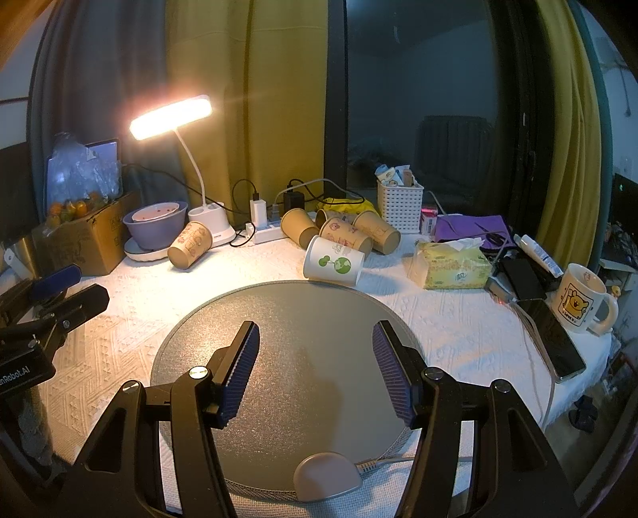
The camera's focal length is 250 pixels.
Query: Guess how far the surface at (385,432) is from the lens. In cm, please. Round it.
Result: Approx. 17 cm
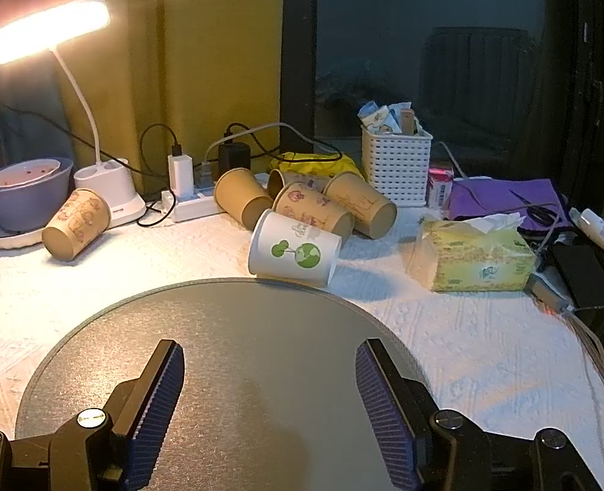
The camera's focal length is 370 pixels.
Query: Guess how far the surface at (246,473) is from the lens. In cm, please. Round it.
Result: Approx. 20 cm
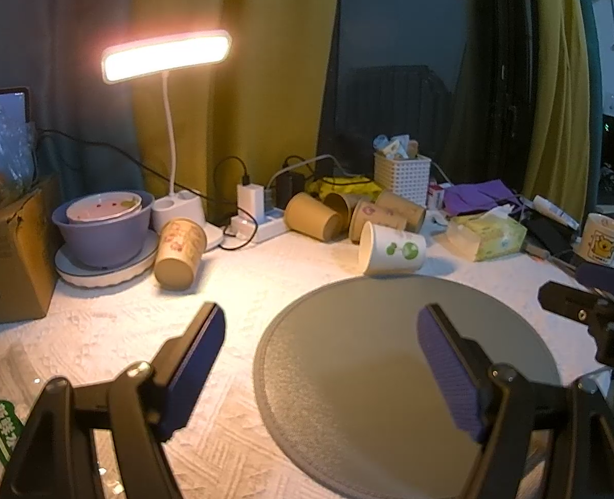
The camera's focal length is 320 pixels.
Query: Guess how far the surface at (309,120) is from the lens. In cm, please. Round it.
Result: Approx. 55 cm
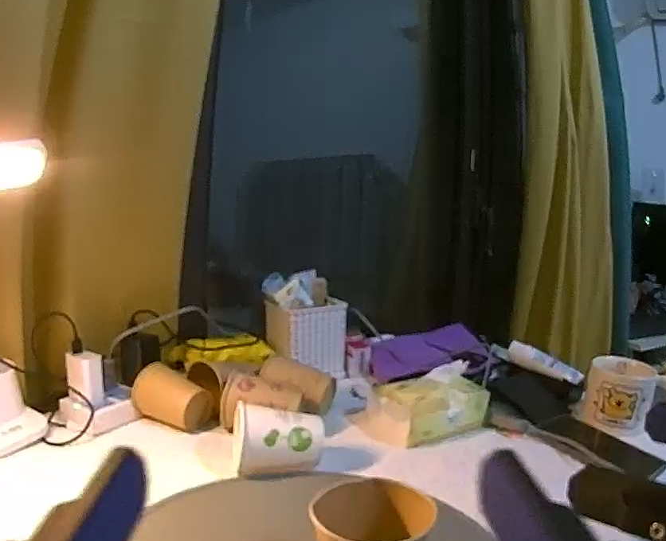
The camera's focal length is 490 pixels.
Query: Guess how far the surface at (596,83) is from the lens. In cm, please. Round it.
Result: Approx. 116 cm
